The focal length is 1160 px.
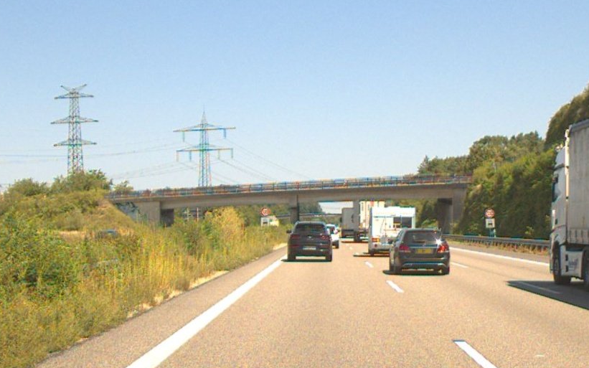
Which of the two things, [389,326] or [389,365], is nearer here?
[389,365]

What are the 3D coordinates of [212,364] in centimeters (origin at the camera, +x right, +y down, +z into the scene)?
(-90, 189, 1273)

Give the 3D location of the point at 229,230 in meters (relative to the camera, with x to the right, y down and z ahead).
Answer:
(-2.70, 1.88, 48.99)

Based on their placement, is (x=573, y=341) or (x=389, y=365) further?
(x=573, y=341)

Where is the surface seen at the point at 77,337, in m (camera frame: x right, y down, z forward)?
(-2.84, 1.92, 15.25)

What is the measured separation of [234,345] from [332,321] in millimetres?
4199

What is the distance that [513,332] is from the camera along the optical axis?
16771 mm

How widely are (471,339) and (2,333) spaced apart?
6.50 m

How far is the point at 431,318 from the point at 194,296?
297 inches

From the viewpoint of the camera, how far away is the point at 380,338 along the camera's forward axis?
15.8 m

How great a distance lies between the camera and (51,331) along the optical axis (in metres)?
14.1

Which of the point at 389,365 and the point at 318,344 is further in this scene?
the point at 318,344

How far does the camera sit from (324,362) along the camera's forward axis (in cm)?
1290

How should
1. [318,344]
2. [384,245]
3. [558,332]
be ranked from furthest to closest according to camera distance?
1. [384,245]
2. [558,332]
3. [318,344]

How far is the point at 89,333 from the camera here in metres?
16.1

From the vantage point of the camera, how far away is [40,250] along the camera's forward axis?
1759cm

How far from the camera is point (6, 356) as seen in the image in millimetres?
11763

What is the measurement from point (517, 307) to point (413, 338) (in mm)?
6562

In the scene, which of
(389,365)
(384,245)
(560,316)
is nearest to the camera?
(389,365)

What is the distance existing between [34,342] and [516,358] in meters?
5.55

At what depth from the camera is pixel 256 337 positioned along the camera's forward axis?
15.9 m

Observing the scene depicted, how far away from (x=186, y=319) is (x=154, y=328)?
167 centimetres

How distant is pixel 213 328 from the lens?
1729cm
